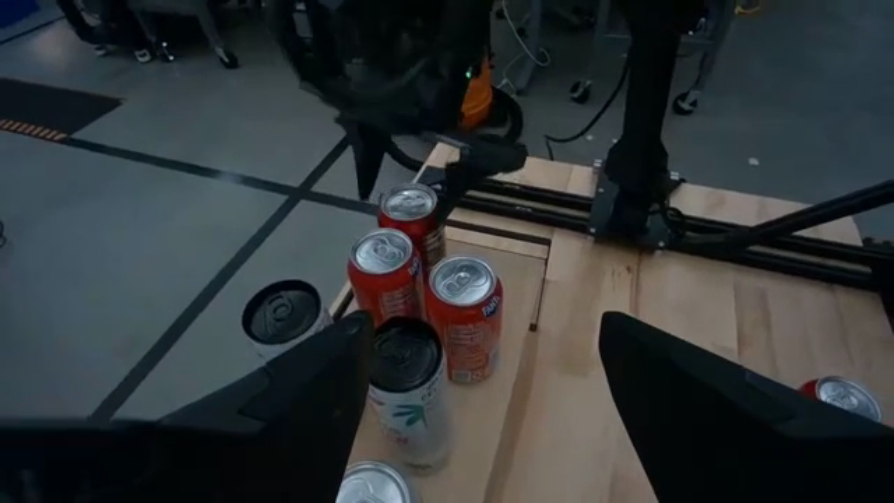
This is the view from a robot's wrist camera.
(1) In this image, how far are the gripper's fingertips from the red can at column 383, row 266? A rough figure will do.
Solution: 262 millimeters.
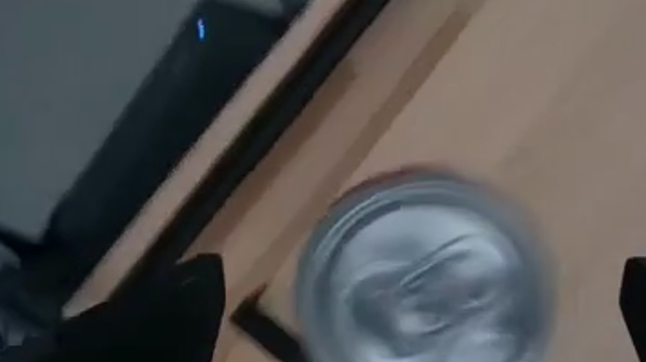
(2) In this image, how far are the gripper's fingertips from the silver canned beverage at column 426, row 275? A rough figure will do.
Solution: 20 millimeters.
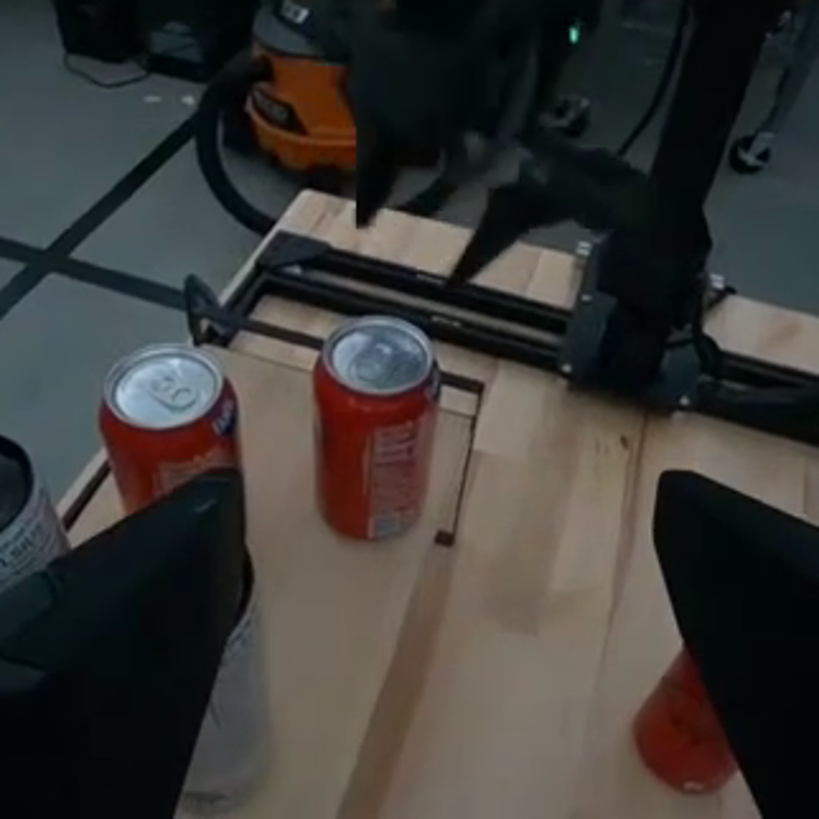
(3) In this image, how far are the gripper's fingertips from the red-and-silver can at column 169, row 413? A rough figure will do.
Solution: 272 millimeters.
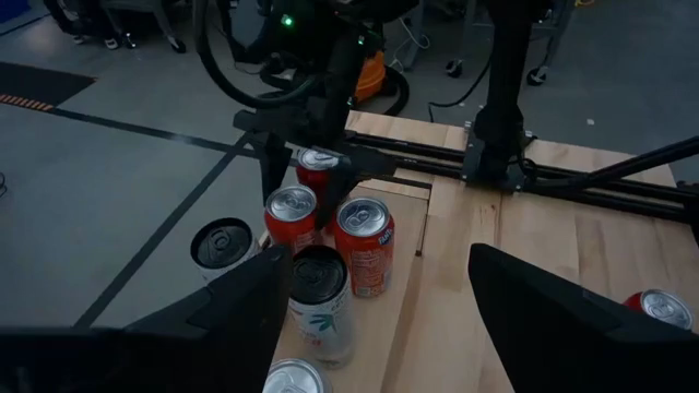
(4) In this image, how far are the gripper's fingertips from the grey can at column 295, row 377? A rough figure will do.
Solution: 196 millimeters.
